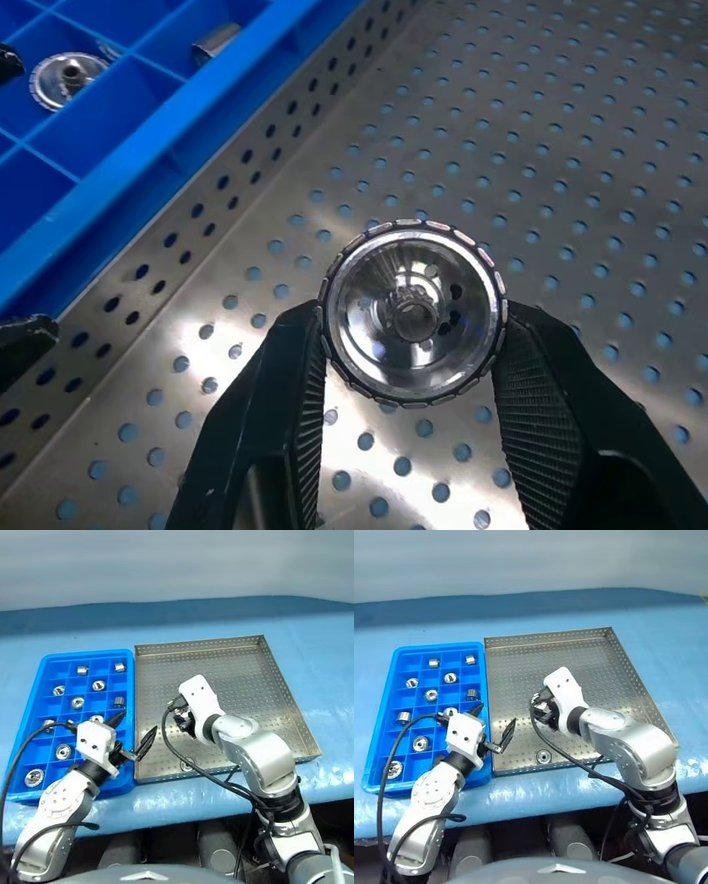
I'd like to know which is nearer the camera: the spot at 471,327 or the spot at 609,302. the spot at 471,327
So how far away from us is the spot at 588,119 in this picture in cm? 24.0 cm
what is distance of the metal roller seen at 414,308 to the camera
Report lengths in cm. 9.0 cm
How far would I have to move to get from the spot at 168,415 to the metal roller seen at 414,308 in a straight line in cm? 13.4 cm
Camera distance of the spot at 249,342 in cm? 19.4 cm
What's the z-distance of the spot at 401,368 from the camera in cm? 9.1 cm
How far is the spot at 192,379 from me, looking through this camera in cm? 18.7 cm
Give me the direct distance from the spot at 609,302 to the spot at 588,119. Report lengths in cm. 10.2 cm
